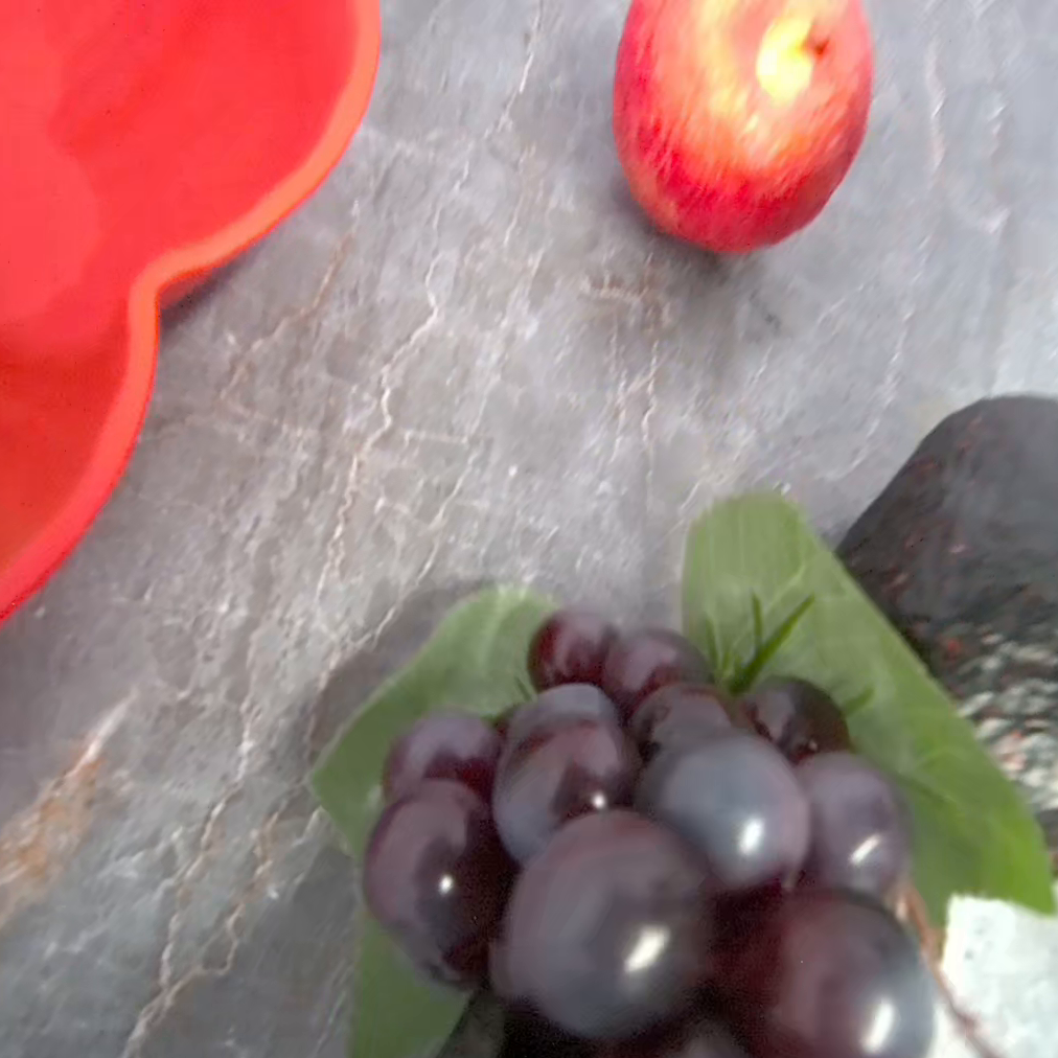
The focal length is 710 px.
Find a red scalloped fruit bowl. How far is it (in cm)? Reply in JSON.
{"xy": [94, 141], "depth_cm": 14.5}
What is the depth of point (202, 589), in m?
0.13
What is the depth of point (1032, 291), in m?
0.20
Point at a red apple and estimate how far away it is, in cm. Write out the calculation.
Position in the image: (742, 81)
Edge pixels: (614, 125), (866, 125)
Apparent size = 866 − 614 = 252 px
Physical size ≈ 5.2 cm
Distance from the camera = focal length × physical size / apparent size = 710 × 5.2 / 252 = 14.7 cm
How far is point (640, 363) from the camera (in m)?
0.17
